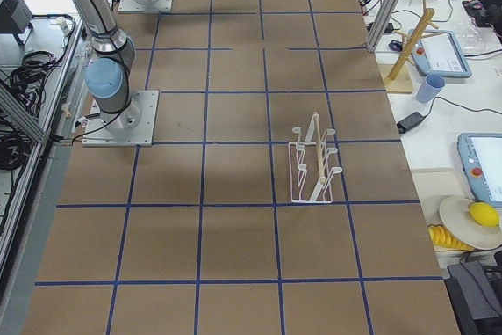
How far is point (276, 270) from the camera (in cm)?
95.9
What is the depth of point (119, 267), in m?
0.968
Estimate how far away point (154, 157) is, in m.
1.151
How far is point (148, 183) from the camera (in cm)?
110.3
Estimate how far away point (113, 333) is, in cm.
88.4
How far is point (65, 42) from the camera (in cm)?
240.6
